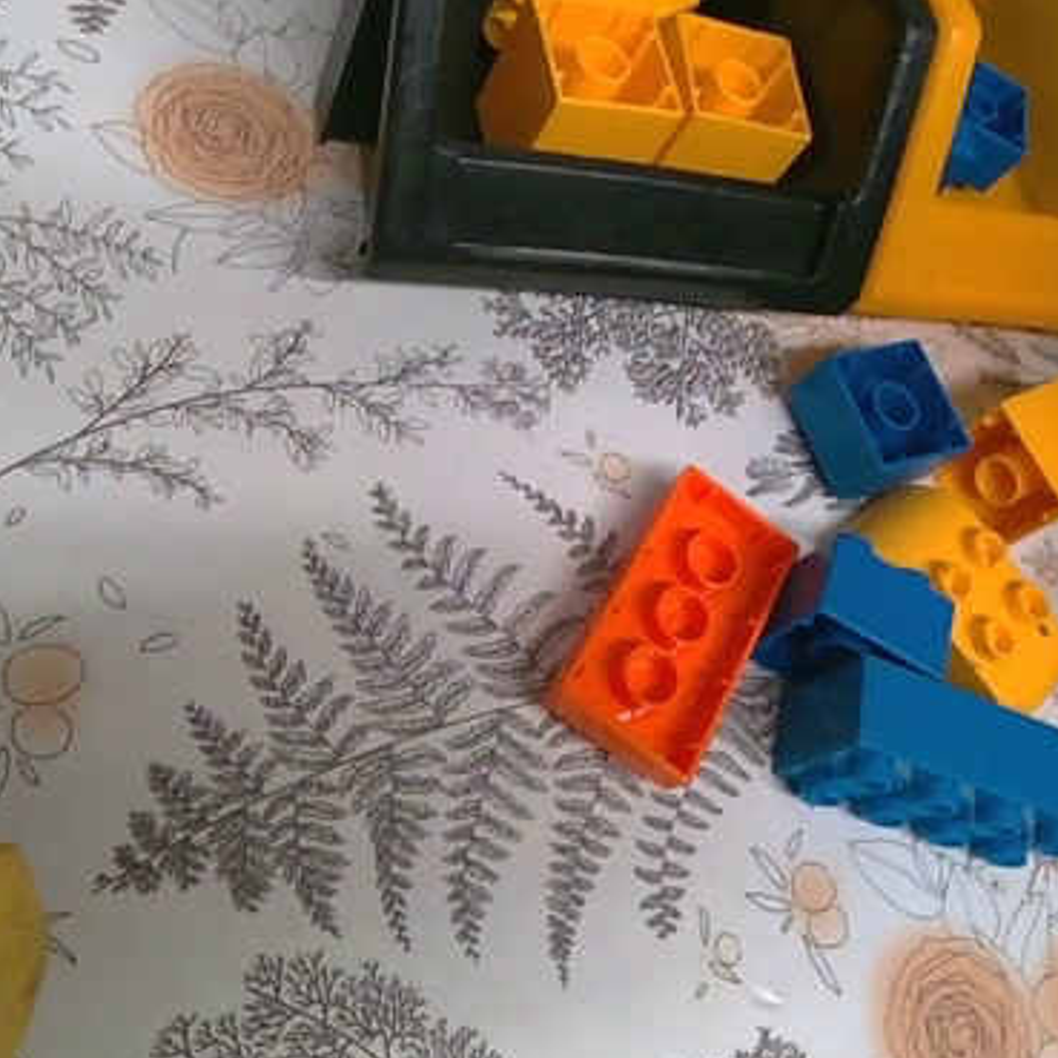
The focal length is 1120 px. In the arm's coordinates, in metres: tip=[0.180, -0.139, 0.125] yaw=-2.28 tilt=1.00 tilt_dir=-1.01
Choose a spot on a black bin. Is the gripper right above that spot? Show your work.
Black bin: pixel (592, 233)
Where the gripper would land: (307, 978)
Offset right in the image ≈ 0.038 m
Offset up in the image ≈ 0.143 m
Image right, in the arm's axes = (cos(yaw), sin(yaw)) = (cos(-2.28), sin(-2.28)) = (-0.651, -0.759)
Image up, in the arm's axes = (-sin(yaw), cos(yaw)) = (0.759, -0.651)
Move = offset right * image right + offset up * image up = 0.038 * (-0.651, -0.759) + 0.143 * (0.759, -0.651) = (0.084, -0.122) m
New position = tip + move = (0.180, -0.139) + (0.084, -0.122) = (0.264, -0.261) m
Distance to move = sqrt(0.084^2 + (-0.122)^2) = 0.148 m
Lined up (within 0.02 m)? 0.148 >= 0.02, so no
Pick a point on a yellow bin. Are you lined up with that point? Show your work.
Yellow bin: pixel (1047, 276)
Where the gripper would land: (307, 978)
Offset right in the image ≈ 0.168 m
Offset up in the image ≈ 0.168 m
Image right, in the arm's axes = (cos(yaw), sin(yaw)) = (cos(-2.28), sin(-2.28)) = (-0.651, -0.759)
Image up, in the arm's axes = (-sin(yaw), cos(yaw)) = (0.759, -0.651)
Move = offset right * image right + offset up * image up = 0.168 * (-0.651, -0.759) + 0.168 * (0.759, -0.651) = (0.018, -0.237) m
New position = tip + move = (0.180, -0.139) + (0.018, -0.237) = (0.198, -0.376) m
Distance to move = sqrt(0.018^2 + (-0.237)^2) = 0.238 m
Lined up (within 0.02 m)? 0.238 >= 0.02, so no
